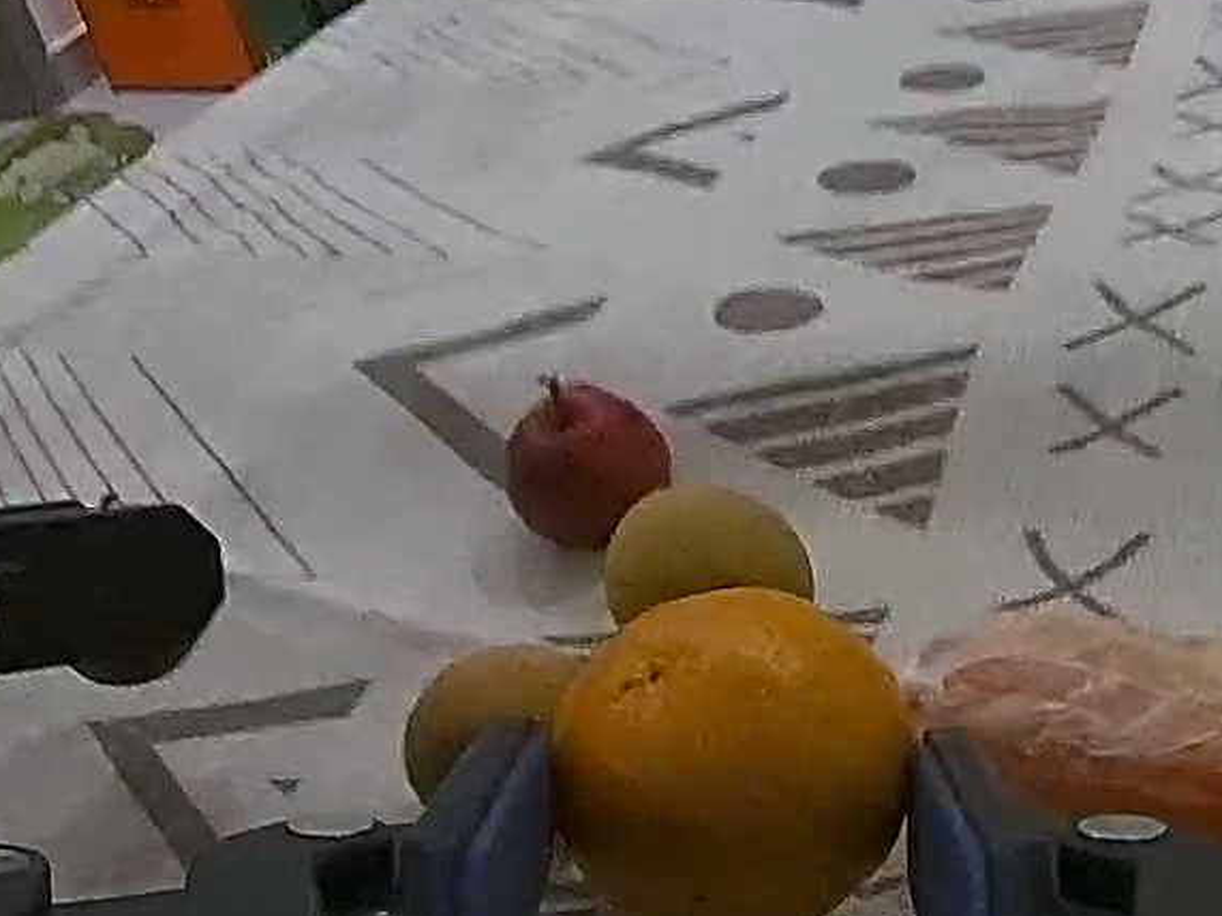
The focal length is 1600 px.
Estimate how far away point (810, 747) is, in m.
0.126
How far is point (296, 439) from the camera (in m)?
0.277
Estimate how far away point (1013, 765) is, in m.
0.168
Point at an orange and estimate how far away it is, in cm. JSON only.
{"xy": [735, 741], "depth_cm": 12.5}
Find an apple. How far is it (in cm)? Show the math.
Location: (581, 452)
Edge pixels: (523, 518), (633, 404)
Apparent span = √((633 - 523)² + (518 - 404)²) = 158 px
Actual span ≈ 2.4 cm
Depth = focal length × actual span / apparent span = 1600 × 2.4 / 158 = 24.3 cm
